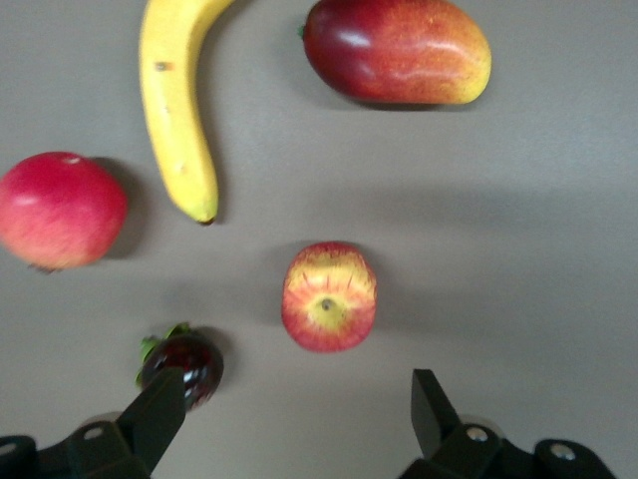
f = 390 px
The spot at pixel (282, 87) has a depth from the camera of 28.3cm.
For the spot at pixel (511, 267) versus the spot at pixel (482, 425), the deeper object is the spot at pixel (511, 267).
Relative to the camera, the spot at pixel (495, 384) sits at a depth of 32.4cm.
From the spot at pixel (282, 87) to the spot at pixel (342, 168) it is 7.3cm.
